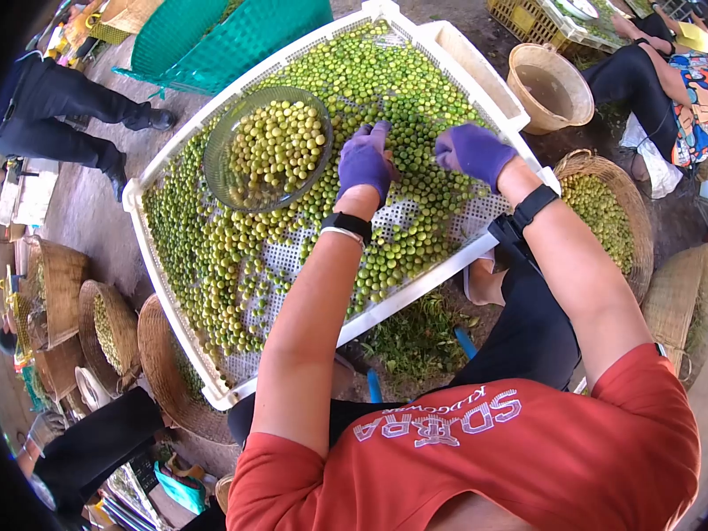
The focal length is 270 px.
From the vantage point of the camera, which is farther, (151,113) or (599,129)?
(151,113)

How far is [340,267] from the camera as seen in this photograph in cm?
33.1

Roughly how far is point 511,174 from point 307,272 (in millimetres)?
272

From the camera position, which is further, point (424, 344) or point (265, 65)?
point (424, 344)

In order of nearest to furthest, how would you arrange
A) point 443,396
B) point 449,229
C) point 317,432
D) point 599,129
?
point 317,432 → point 443,396 → point 449,229 → point 599,129

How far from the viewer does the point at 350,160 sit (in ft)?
1.25

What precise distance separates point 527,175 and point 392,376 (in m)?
0.69

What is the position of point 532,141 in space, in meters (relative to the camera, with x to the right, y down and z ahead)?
(0.589, -0.417, 0.693)

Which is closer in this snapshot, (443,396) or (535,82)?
(443,396)

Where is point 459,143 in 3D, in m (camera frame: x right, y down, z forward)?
(0.137, -0.161, 0.313)

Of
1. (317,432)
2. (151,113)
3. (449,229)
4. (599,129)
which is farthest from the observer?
(151,113)

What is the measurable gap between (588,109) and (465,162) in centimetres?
67.0

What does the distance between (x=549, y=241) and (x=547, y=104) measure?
0.71 meters

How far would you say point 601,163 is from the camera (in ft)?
1.69

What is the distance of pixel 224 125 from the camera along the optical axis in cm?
44.8

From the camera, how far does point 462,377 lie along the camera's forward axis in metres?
0.46

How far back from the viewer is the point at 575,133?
2.195ft

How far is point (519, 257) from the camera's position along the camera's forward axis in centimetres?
31.0

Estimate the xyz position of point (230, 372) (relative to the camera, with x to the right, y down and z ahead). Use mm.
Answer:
(-271, 231, 513)

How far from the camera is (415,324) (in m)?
0.74

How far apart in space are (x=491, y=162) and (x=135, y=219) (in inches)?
29.41

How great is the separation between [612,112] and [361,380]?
4.785ft

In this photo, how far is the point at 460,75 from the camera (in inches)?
15.69
